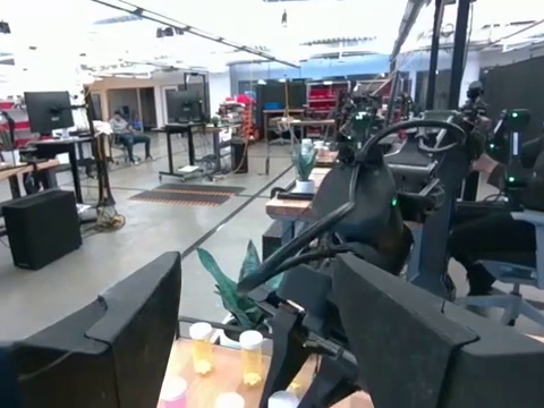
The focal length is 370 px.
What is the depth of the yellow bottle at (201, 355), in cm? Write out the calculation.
Physical size: about 6.4 cm
Edge pixels: (201, 323), (201, 374)
Apparent size = 374 - 323 = 51 px
Distance = focal length * physical size / apparent size = 370 * 6.4 / 51 = 46.4 cm
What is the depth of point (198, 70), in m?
5.689
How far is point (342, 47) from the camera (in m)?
5.421
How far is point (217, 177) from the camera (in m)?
6.120
